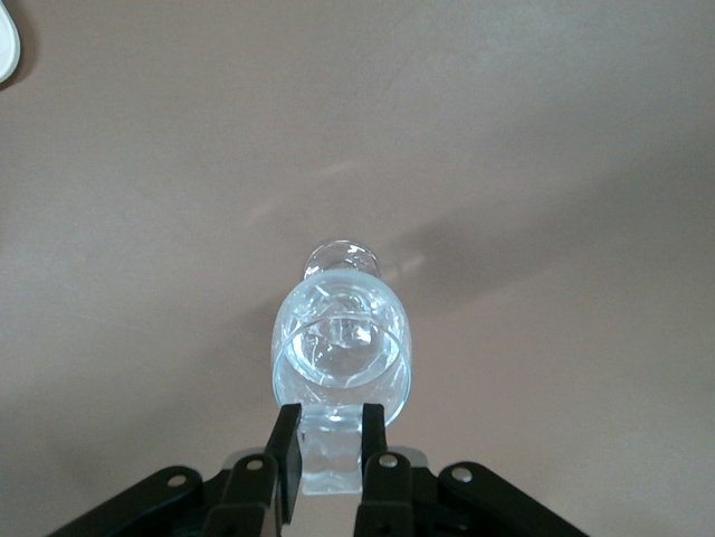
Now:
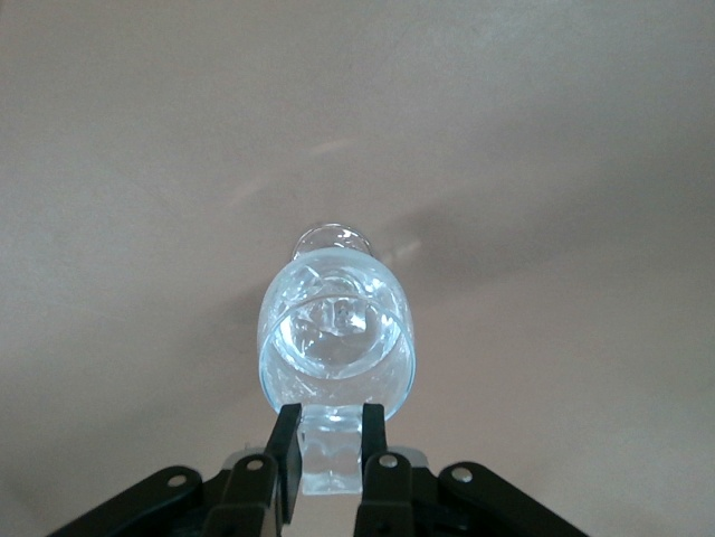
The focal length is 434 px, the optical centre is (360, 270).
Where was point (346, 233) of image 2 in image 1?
[354, 249]
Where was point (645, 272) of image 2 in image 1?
[643, 281]
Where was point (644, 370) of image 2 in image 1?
[645, 376]
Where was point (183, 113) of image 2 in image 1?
[202, 141]
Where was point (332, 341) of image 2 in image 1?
[340, 353]
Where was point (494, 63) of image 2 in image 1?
[492, 86]
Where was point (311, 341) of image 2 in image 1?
[320, 354]
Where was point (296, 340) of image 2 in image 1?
[307, 353]
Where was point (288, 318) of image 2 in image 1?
[300, 334]
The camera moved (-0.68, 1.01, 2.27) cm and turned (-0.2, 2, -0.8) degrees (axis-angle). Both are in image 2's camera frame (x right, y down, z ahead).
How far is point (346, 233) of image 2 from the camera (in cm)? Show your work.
In image 1: (354, 249)
Lens distortion: small
Corrected for the turn = (354, 249) rotated by (0.2, -2, 0.8) degrees = (339, 247)
Parallax in y = 247 - 233 = 14 px
Pixels from centre = 247 - 270 = -23 px
Depth = (focal length * move down - pixels from centre * move ahead) / parallax = (434 * 1.01 - (-23) * 2.27) / 14 = (438.34 - (-52.21)) / 14 = 490.55 / 14 = 35.0 cm
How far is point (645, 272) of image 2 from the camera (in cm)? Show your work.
In image 1: (643, 281)
Lens distortion: small
Corrected for the turn = (643, 281) rotated by (0.2, -2, 0.8) degrees = (622, 283)
Parallax in x = 622 - 645 = -23 px
Pixels from centre = 622 - 360 = 262 px
Depth = (focal length * move right - pixels from centre * move ahead) / parallax = (434 * (-0.68) - 262 * 2.27) / (-23) = (-295.12 - 594.74) / (-23) = -889.86 / (-23) = 38.7 cm
